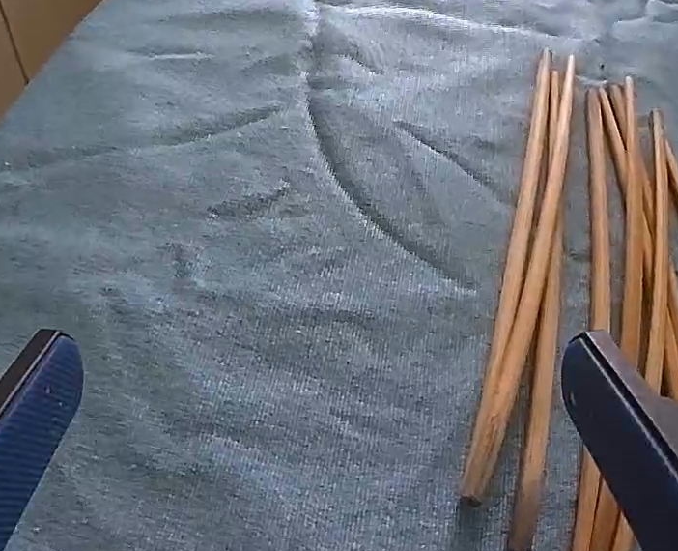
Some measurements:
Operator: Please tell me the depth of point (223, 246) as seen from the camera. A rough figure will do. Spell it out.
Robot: two hundred twenty-four millimetres
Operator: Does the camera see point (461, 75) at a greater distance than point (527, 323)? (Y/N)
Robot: Y
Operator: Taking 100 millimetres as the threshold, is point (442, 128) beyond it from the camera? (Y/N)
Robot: Y
